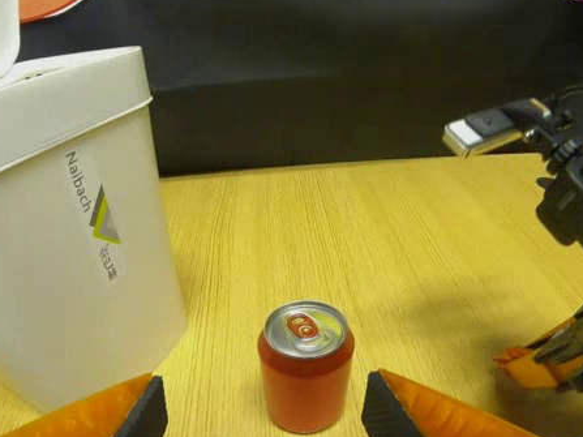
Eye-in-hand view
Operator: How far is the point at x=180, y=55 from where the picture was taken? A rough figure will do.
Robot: 51 cm
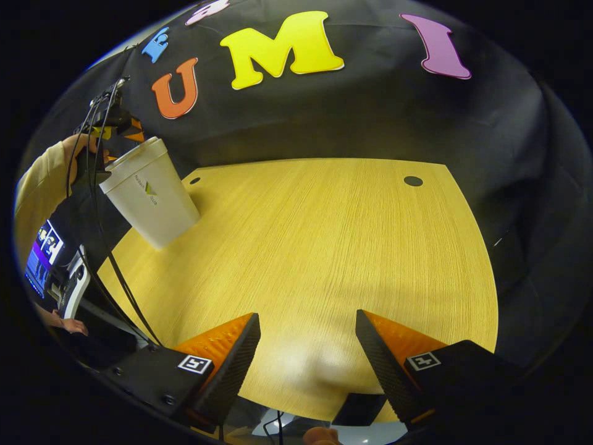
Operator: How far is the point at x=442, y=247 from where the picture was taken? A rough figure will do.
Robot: 29 cm
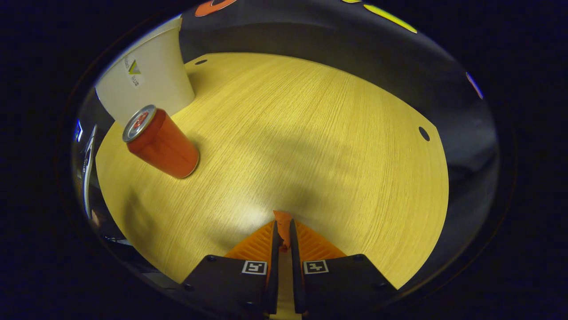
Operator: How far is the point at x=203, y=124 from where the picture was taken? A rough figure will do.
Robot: 21 cm
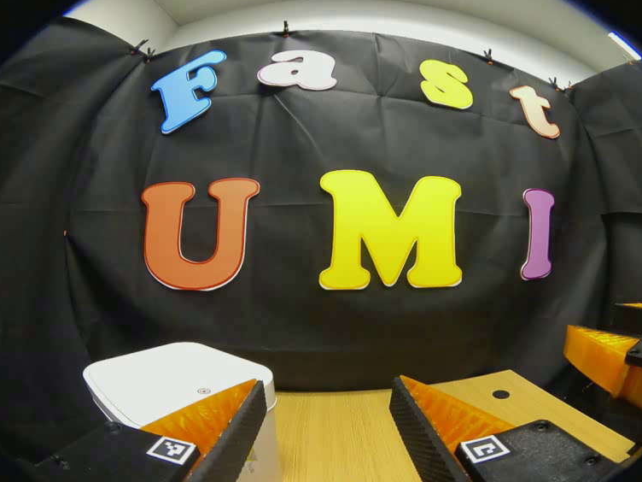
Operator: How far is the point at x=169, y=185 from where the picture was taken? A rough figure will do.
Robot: 59 cm
